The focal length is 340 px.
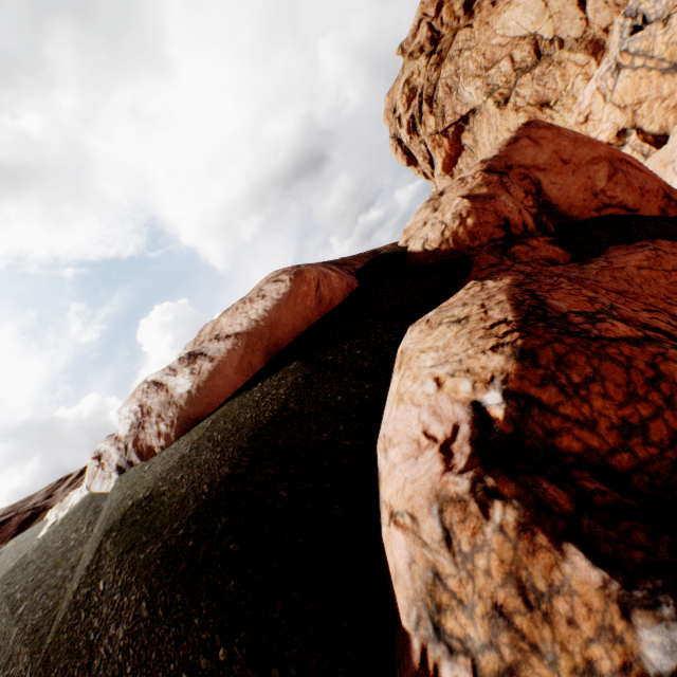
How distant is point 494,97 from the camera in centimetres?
2988

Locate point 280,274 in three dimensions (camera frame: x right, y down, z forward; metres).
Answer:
(-1.40, -1.55, 8.20)

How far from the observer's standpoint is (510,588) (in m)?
2.16

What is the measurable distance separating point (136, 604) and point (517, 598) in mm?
3442

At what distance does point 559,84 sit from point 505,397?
35.2 meters

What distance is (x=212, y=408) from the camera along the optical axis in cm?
571

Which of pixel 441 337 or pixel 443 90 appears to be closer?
pixel 441 337

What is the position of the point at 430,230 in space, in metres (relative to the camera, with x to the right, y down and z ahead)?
(2.03, -2.40, 7.50)

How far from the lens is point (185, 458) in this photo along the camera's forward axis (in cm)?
479

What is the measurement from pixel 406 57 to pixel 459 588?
161 ft

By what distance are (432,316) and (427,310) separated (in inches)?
49.3

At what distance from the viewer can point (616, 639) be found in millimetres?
1858

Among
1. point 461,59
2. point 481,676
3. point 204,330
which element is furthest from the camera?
point 461,59

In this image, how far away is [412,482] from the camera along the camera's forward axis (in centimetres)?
280

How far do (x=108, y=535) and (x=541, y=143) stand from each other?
1132cm

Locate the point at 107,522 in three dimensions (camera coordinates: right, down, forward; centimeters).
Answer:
(-302, 240, 443)

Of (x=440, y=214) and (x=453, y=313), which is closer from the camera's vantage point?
(x=453, y=313)

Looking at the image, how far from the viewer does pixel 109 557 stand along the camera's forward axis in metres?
3.88

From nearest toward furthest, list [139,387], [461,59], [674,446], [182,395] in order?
1. [674,446]
2. [182,395]
3. [139,387]
4. [461,59]

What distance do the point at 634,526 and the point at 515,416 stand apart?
90cm

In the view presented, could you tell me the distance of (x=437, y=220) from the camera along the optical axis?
7488 millimetres

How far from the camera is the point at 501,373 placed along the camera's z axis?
282 centimetres

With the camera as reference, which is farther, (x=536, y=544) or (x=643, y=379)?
(x=643, y=379)
